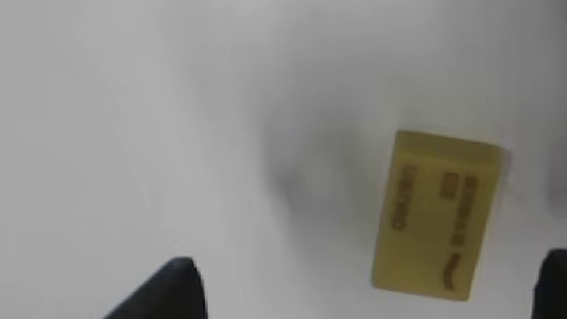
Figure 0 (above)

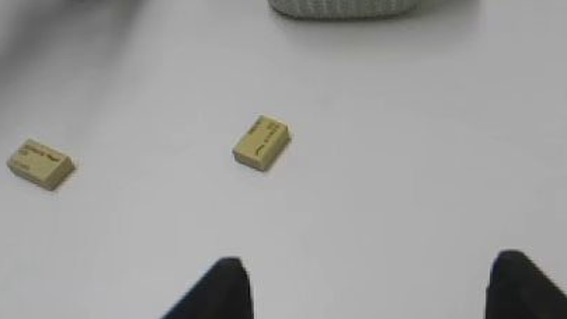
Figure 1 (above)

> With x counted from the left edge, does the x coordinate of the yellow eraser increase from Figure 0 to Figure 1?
no
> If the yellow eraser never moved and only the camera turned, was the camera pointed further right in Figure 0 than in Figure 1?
no
